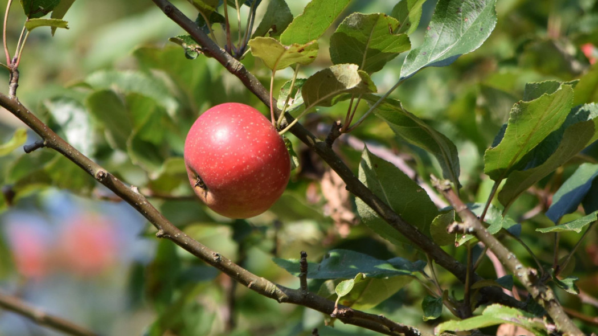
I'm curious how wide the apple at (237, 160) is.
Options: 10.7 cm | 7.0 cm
7.0 cm
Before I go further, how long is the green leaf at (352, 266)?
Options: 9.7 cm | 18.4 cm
9.7 cm
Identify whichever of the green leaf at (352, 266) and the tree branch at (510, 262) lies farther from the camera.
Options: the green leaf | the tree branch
the green leaf
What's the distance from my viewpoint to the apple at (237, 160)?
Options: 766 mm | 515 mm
515 mm
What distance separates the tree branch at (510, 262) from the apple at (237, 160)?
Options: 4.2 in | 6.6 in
6.6 in
